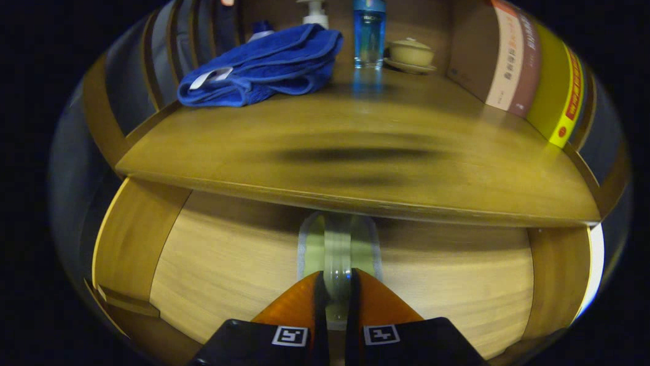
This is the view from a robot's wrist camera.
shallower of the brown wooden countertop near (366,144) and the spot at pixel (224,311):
the brown wooden countertop near (366,144)
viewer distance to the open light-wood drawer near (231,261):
7 in
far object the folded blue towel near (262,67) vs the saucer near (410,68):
the saucer
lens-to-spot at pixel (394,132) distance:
5 in
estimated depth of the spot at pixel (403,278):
6 in
